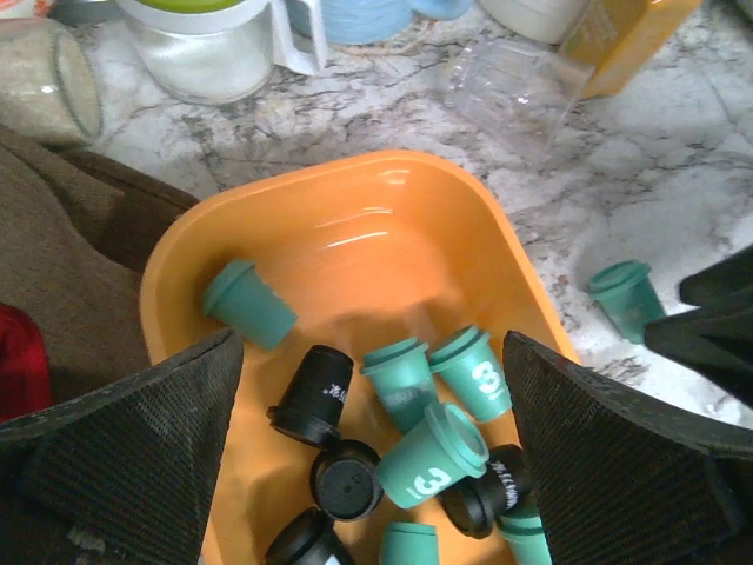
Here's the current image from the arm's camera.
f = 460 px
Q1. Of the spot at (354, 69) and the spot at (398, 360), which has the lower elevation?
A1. The spot at (354, 69)

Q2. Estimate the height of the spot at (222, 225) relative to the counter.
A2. 50 mm

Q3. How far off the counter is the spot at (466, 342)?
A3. 33 mm

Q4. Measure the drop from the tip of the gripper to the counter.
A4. 101 mm

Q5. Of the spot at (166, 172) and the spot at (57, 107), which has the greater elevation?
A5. The spot at (57, 107)

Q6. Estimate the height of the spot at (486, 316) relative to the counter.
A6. 24 mm

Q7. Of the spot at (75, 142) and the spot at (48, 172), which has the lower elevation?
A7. The spot at (75, 142)

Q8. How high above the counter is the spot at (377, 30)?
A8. 19 mm

